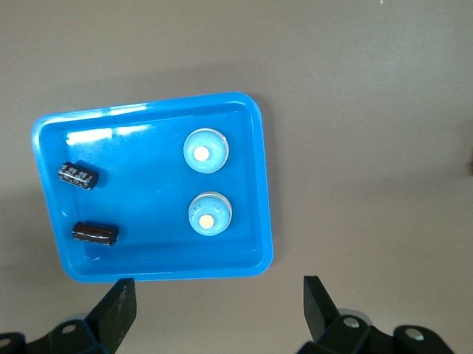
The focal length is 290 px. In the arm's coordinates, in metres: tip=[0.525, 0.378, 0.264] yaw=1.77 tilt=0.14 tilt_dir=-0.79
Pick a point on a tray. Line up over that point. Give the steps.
Tray: at (262, 184)
Spot straight below the gripper: (250, 184)
Gap right in the picture ~ 0.019 m
Gap up in the picture ~ 0.006 m
Picture right, in the arm's axes = (cos(yaw), sin(yaw)) = (cos(1.77), sin(1.77)) = (-0.198, 0.980)
Picture up, in the arm's axes = (-sin(yaw), cos(yaw)) = (-0.980, -0.198)
Move = gap right * picture right + gap up * picture up = 0.019 * (-0.198, 0.980) + 0.006 * (-0.980, -0.198) = (-0.010, 0.017) m
Goal = tip + move = (0.525, 0.378) + (-0.010, 0.017) = (0.515, 0.395) m
Length of the move = sqrt((-0.010)**2 + 0.017**2) = 0.01972 m
Lined up to begin with (within 0.02 m)? 0.01972 < 0.02, so yes
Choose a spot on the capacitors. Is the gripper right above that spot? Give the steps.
Capacitors: at (96, 234)
Spot straight below the gripper: (250, 184)
Gap right in the picture ~ -0.228 m
Gap up in the picture ~ -0.072 m
Picture right, in the arm's axes = (cos(yaw), sin(yaw)) = (cos(1.77), sin(1.77)) = (-0.198, 0.980)
Picture up, in the arm's axes = (-sin(yaw), cos(yaw)) = (-0.980, -0.198)
Move = gap right * picture right + gap up * picture up = -0.228 * (-0.198, 0.980) + (-0.072) * (-0.980, -0.198) = (0.116, -0.209) m
Goal = tip + move = (0.525, 0.378) + (0.116, -0.209) = (0.641, 0.169) m
Length of the move = sqrt(0.116**2 + (-0.209)**2) = 0.239 m
Lined up (within 0.02 m)? 0.239 >= 0.02, so no
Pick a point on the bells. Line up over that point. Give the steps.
Bells: at (203, 152)
Spot straight below the gripper: (250, 184)
Gap right in the picture ~ -0.058 m
Gap up in the picture ~ 0.051 m
Picture right, in the arm's axes = (cos(yaw), sin(yaw)) = (cos(1.77), sin(1.77)) = (-0.198, 0.980)
Picture up, in the arm's axes = (-sin(yaw), cos(yaw)) = (-0.980, -0.198)
Move = gap right * picture right + gap up * picture up = -0.058 * (-0.198, 0.980) + 0.051 * (-0.980, -0.198) = (-0.038, -0.067) m
Goal = tip + move = (0.525, 0.378) + (-0.038, -0.067) = (0.487, 0.311) m
Length of the move = sqrt((-0.038)**2 + (-0.067)**2) = 0.077 m
Lined up to begin with (within 0.02 m)? 0.077 >= 0.02, so no
